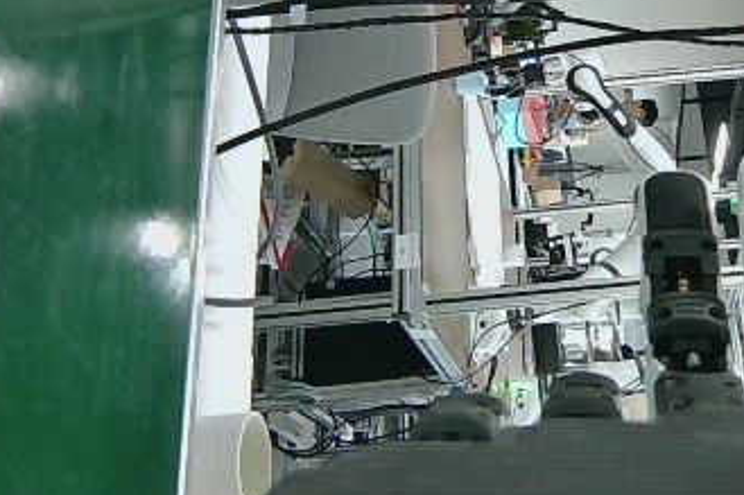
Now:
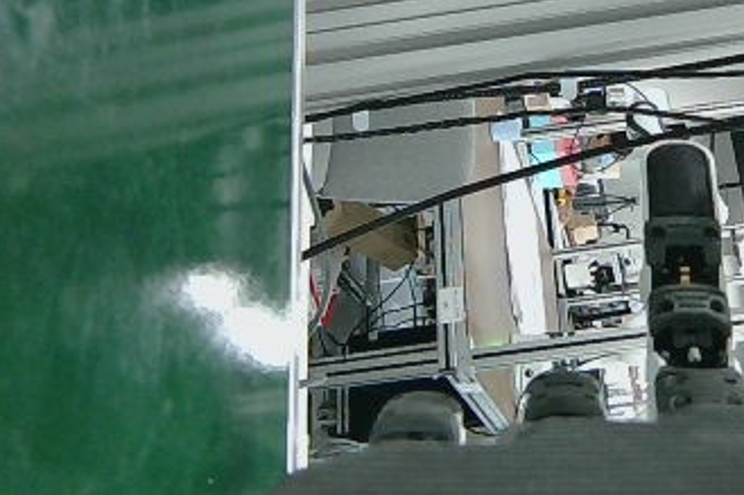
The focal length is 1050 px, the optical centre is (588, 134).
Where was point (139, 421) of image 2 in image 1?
[48, 189]
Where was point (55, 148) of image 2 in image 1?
out of view
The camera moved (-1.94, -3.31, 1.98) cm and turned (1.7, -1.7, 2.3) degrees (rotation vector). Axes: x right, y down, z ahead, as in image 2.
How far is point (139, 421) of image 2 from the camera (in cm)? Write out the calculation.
Match in image 1: (48, 189)
Lens distortion: small
Corrected for the turn = (48, 189) rotated by (-1.7, 1.7, -2.3) degrees = (89, 240)
Parallax in y = 240 - 421 = -181 px
Pixels from centre = 240 - 134 = 106 px
Depth = (focal length × move down - pixels from centre × move ahead) / parallax = (1050 × (-3.31) - 106 × 1.98) / (-181) = (-3475.5 - 209.88) / (-181) = -3685.38 / (-181) = 20.4 cm
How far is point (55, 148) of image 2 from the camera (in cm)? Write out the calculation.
Match in image 1: out of view, so can't triangulate
Depth by eye ≈ 18.6 cm
